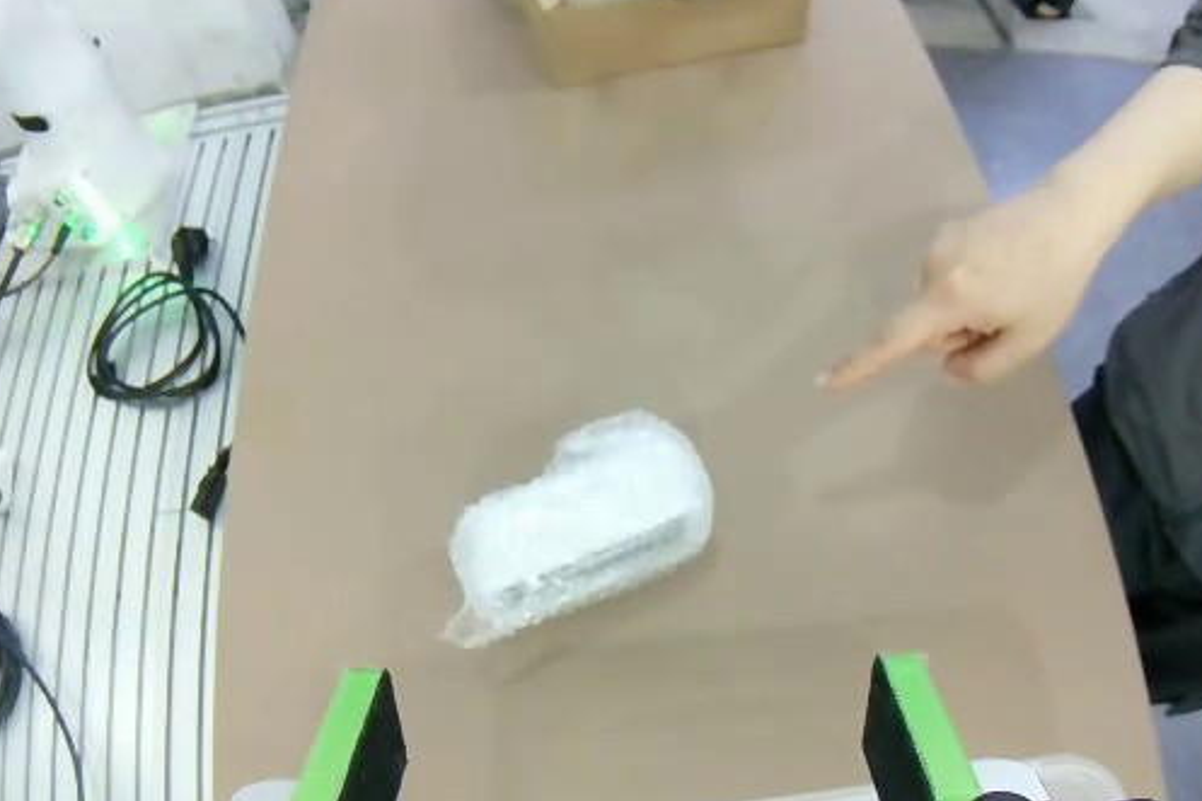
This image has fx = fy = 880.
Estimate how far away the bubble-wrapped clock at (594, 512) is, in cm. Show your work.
Actual span ~ 14.9 cm
Edges: (452, 567), (705, 470)
Span in the image = sqrt((705 - 452)**2 + (567 - 470)**2) = 271 px
Distance = focal length * actual span / span in the image = 880 * 14.9 / 271 = 48.4 cm
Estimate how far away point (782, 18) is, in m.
0.72
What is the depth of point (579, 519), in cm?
46.9
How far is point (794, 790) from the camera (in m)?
0.47
